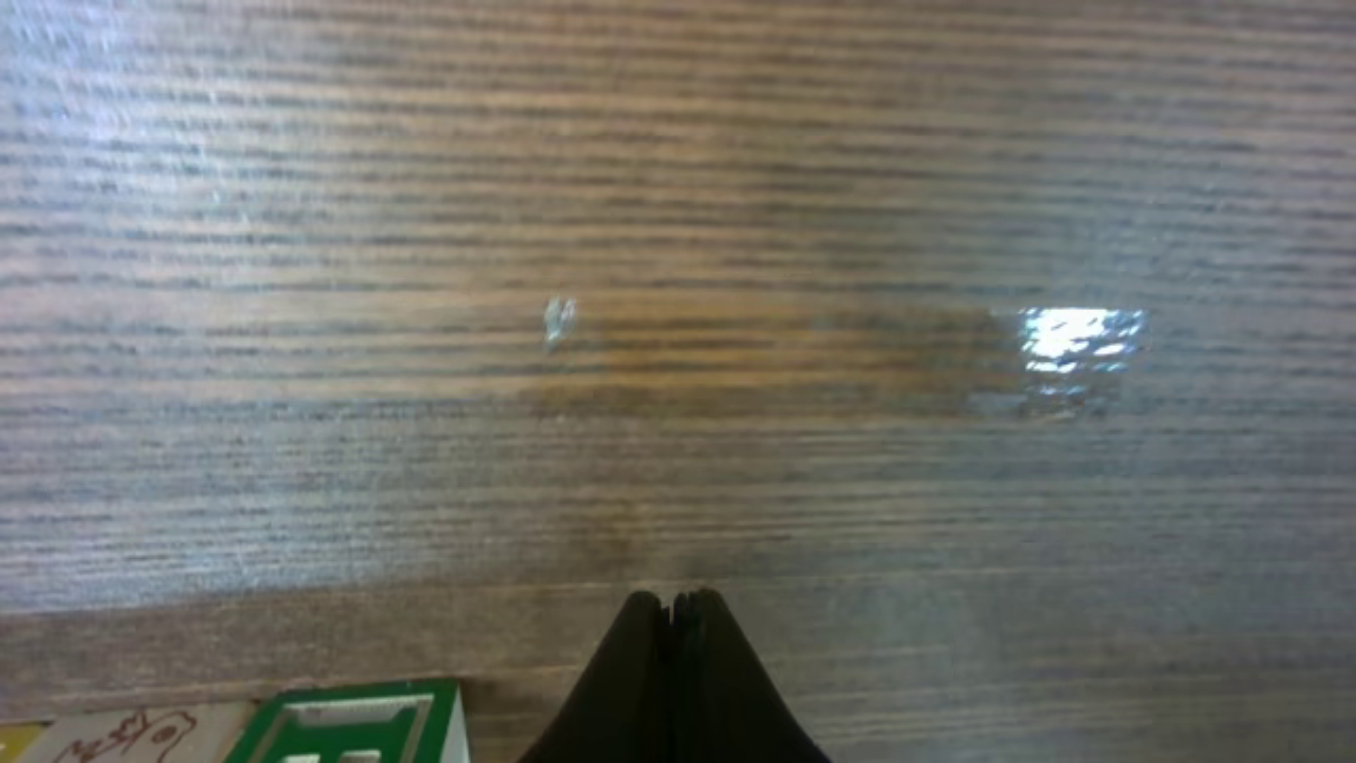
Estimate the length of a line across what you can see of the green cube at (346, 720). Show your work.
Actual size ≈ 3.1 cm
Edge pixels: (251, 720), (462, 720)
Apparent size = 462 − 251 = 211 px
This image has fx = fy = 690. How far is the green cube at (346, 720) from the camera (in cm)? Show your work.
Depth = focal length × actual size / apparent size = 690 × 3.1 / 211 = 10.1 cm
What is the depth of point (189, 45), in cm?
8.3
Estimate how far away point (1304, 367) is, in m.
0.112
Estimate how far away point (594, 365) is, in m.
0.099
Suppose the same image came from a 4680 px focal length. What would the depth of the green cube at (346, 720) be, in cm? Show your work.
Depth = focal length × actual size / apparent size = 4680 × 3.1 / 211 = 68.8 cm
